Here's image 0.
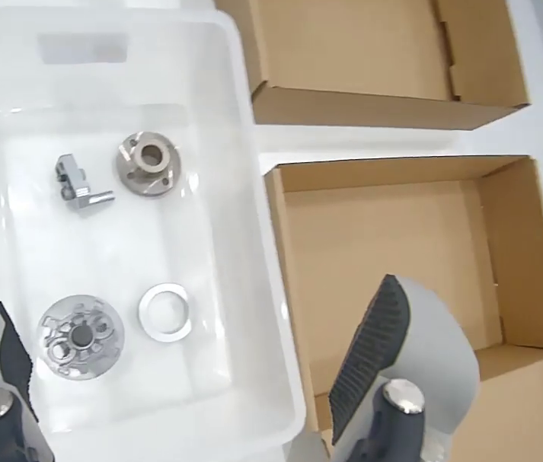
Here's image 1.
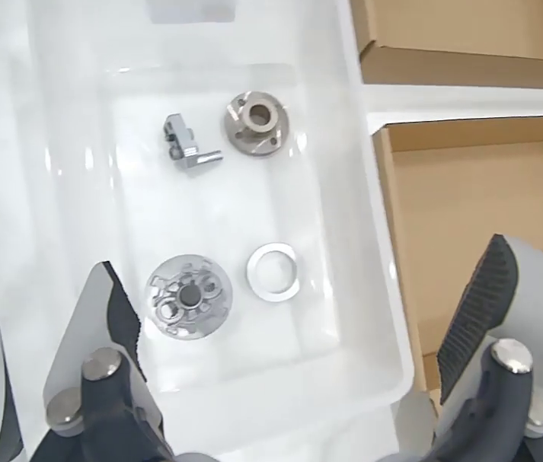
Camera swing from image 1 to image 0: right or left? Right.
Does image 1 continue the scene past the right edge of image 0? No.
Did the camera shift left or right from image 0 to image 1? Left.
